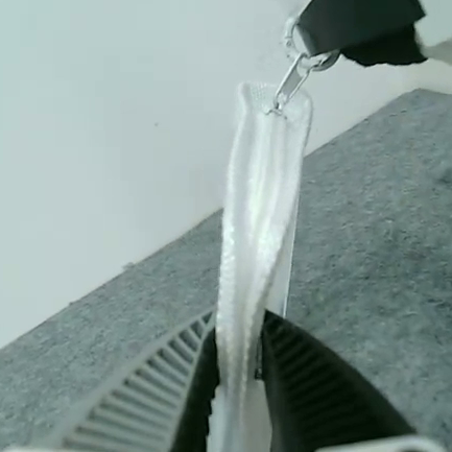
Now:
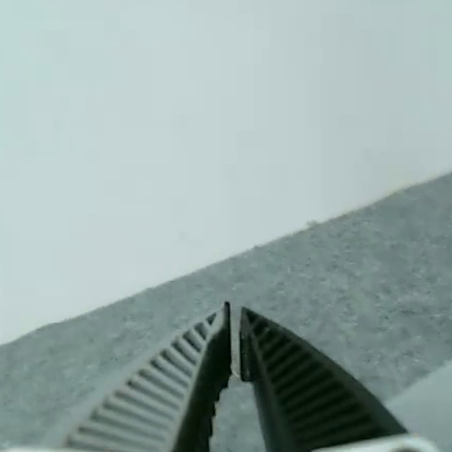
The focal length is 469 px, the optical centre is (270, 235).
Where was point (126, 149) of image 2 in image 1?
out of view
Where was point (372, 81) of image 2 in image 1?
[153, 119]
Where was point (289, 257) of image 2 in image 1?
[106, 305]
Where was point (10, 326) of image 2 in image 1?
out of view
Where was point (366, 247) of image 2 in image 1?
[182, 278]
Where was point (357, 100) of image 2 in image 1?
[143, 139]
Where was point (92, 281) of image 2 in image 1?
out of view
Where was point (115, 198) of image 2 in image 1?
out of view
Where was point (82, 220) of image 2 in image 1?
out of view
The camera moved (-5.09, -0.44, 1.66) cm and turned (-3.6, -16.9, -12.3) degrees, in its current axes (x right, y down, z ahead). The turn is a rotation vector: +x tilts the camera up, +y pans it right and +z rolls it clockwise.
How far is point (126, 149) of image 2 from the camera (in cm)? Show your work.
Same point in image 1: out of view, so can't triangulate
Depth: about 45.9 cm
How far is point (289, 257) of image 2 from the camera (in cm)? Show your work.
Same point in image 1: (106, 305)
Lens distortion: small
Without the rotation = (106, 305) rotated by (3.6, 16.9, 12.3) degrees = (243, 252)
Shift in x = 243 - 289 = -46 px
Pixels from centre = 243 - 270 = -27 px
Depth = (focal length * move right - pixels from centre * move ahead) / shift = (469 * (-5.09) - (-27) * 1.66) / (-46) = (-2387.21 - (-44.82)) / (-46) = -2342.39 / (-46) = 50.9 cm
